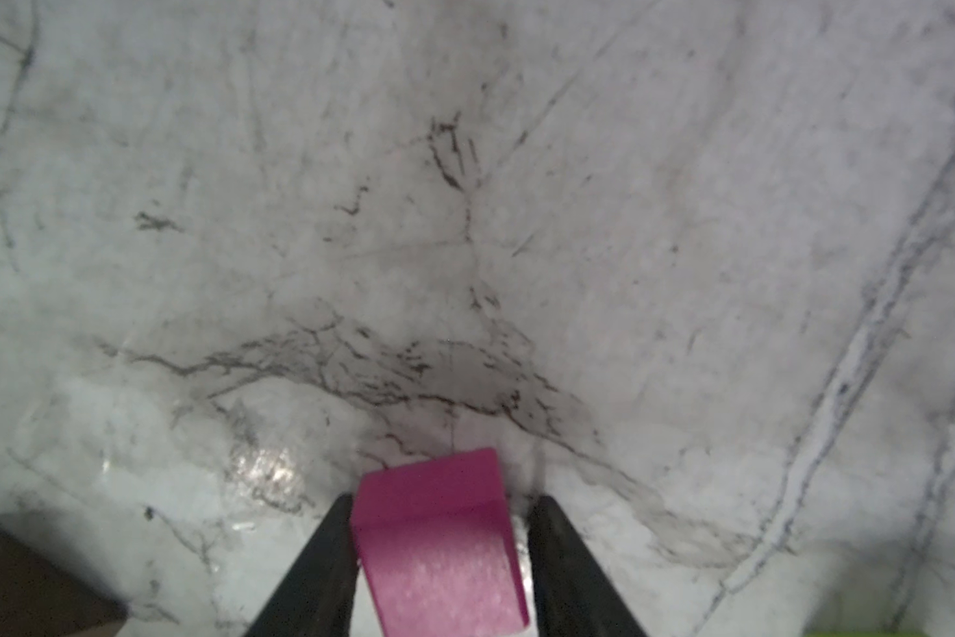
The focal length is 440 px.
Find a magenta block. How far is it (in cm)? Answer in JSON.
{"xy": [430, 520], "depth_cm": 8.2}
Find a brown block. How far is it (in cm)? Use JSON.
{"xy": [5, 601], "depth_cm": 9.2}
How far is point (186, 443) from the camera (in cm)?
9.5
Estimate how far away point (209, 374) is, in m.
0.091
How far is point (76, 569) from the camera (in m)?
0.102
